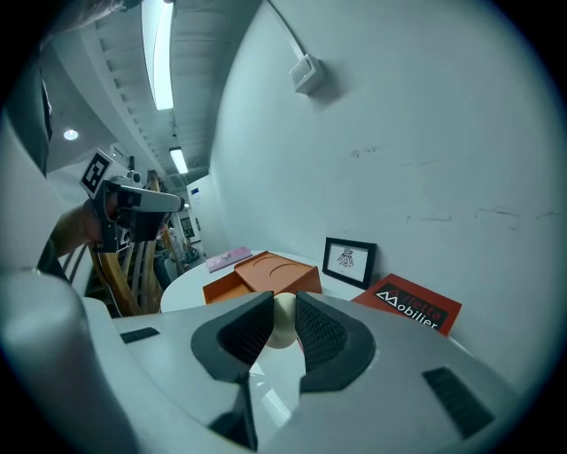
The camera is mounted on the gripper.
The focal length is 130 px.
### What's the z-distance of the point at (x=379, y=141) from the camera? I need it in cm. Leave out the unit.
21

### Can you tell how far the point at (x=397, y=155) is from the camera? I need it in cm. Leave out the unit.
19

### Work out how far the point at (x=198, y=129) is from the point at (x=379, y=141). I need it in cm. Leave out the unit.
282

